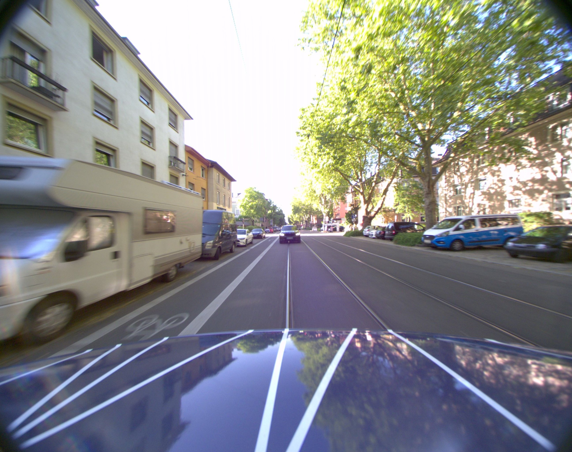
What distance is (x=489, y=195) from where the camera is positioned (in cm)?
2231

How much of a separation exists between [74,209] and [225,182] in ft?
99.6

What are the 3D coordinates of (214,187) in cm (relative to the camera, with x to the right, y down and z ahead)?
(-983, -550, 2702)

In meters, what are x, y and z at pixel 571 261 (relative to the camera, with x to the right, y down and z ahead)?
(11.92, 1.40, 8.41)

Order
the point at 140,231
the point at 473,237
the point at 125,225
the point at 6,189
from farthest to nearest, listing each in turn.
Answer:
the point at 473,237 > the point at 140,231 > the point at 125,225 > the point at 6,189

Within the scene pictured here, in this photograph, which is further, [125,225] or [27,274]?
[125,225]

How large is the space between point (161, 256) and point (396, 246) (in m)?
15.8

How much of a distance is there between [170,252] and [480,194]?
3162 cm

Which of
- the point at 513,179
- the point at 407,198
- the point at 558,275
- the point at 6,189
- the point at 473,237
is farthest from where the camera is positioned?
the point at 407,198

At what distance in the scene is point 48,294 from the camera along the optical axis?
294 cm

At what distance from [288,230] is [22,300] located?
18.0 metres

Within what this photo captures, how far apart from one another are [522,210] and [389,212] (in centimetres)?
2572

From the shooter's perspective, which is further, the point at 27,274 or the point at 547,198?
the point at 547,198

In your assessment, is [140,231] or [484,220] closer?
[140,231]

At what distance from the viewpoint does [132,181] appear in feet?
14.1

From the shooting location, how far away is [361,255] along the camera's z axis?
1124 centimetres

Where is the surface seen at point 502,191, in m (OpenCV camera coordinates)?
(22.50, -3.83, 20.95)

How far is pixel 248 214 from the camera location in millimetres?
59155

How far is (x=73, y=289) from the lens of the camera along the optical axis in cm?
327

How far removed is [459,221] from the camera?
460 inches

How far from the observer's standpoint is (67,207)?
9.89 ft

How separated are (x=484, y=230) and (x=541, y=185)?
1362cm

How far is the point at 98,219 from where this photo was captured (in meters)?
3.54
